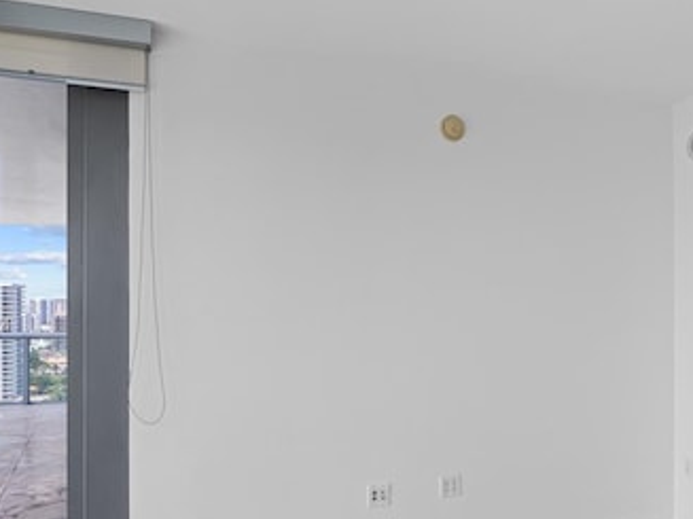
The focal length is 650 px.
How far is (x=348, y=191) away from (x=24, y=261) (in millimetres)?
1400

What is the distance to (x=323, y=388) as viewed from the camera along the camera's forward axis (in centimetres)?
307

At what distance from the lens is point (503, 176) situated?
3.39 m

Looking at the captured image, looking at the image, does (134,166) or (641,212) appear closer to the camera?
(134,166)

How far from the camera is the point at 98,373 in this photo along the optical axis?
9.32ft

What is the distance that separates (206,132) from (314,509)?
179 centimetres

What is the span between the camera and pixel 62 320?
286 centimetres

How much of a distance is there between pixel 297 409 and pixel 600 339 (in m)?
1.71

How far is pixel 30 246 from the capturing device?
2.85 metres

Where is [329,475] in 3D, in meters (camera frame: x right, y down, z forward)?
(-0.07, 1.03, 3.04)

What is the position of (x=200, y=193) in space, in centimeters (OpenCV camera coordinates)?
(-63, -28, 301)

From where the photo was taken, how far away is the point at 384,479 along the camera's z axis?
3108 mm

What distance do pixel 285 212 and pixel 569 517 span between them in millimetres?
2205

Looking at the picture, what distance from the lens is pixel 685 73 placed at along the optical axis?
3197 mm

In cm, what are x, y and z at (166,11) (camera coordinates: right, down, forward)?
(-70, -97, 281)

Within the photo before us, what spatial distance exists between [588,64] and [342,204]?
1.36 meters

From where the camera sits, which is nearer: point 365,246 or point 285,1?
point 285,1

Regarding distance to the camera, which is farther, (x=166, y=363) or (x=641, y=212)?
(x=641, y=212)

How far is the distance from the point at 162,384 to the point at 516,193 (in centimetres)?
197

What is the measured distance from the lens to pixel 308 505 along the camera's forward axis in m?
3.01

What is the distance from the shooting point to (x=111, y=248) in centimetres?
290
